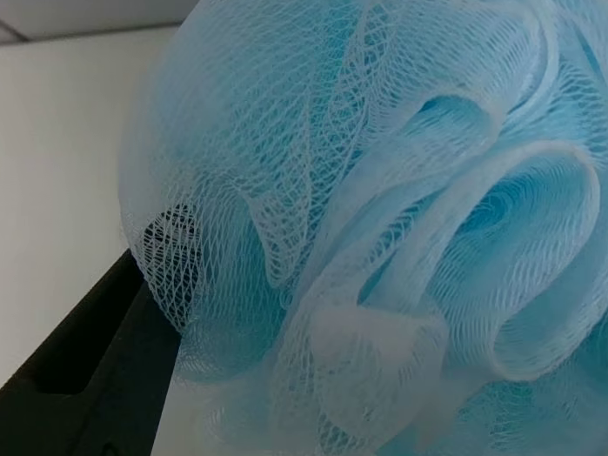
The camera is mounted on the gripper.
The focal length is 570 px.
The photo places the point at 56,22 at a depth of 20.2cm.
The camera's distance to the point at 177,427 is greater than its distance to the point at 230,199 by 11.7cm.
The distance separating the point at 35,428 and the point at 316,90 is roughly 5.3cm.
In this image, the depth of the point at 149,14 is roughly 20.1cm.
